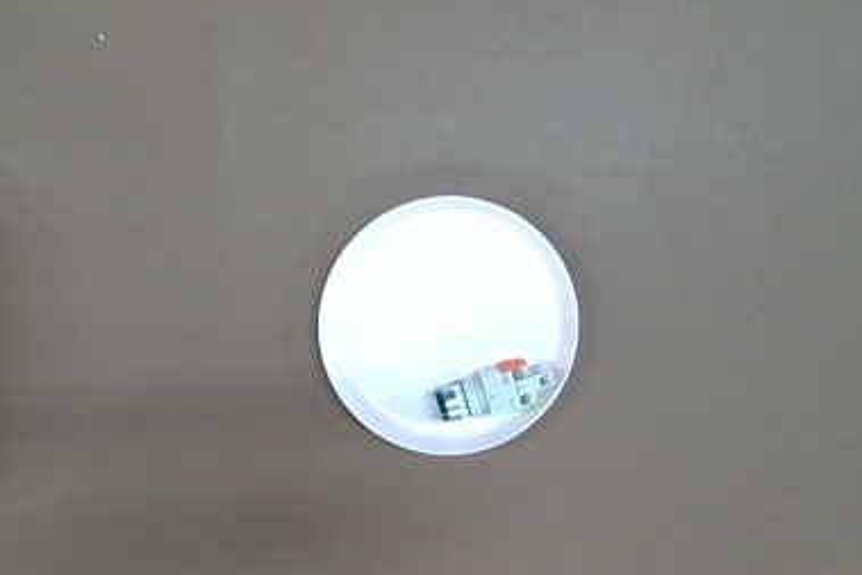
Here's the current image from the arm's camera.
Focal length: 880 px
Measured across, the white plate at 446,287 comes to 185 mm.
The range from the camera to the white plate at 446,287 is 635 mm.
